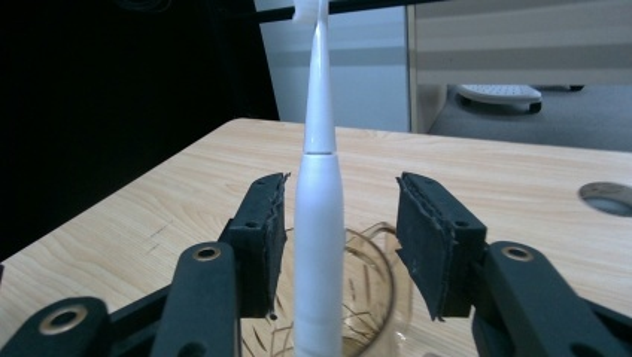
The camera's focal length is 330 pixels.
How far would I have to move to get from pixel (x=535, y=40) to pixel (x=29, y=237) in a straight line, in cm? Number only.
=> 177.6
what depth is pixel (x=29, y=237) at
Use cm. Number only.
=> 104.7
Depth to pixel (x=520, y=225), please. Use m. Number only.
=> 0.275
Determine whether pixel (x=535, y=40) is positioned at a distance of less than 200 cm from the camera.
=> yes
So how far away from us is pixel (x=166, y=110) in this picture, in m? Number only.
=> 1.394
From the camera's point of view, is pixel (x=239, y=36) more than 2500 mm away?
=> no
